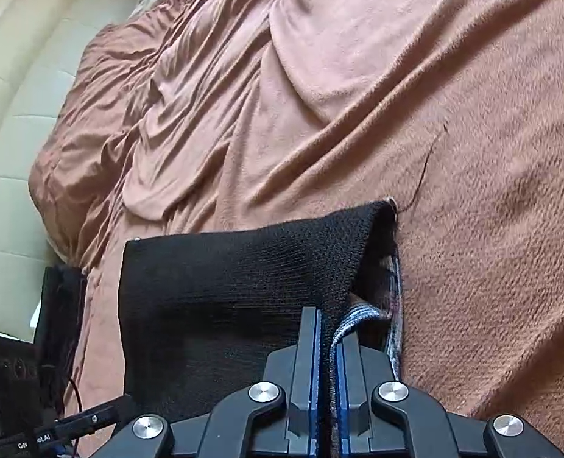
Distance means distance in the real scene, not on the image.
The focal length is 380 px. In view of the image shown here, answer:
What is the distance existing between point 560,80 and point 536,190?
0.041 meters

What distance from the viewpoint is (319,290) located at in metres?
0.129

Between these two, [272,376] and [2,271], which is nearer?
[272,376]

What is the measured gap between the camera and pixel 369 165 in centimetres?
15.8

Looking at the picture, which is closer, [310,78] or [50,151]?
[310,78]

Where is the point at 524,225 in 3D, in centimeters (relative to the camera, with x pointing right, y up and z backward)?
(7.0, 0.1, -9.5)

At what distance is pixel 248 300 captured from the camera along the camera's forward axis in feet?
0.497

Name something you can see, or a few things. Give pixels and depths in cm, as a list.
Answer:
- pants (232, 293): 15.8 cm
- brown blanket (544, 86): 9.7 cm

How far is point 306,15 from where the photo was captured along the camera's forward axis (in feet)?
0.825

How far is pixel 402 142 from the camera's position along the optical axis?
0.146 m

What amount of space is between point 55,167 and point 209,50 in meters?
0.505

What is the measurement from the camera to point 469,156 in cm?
11.6

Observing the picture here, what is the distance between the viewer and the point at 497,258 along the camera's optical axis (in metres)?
0.100

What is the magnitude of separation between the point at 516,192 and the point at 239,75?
0.280m

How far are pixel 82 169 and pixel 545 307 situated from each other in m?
0.771

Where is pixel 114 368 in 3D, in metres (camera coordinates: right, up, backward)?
(-0.188, -0.151, -0.372)

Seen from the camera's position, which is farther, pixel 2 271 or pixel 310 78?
pixel 2 271

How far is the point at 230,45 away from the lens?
1.193ft
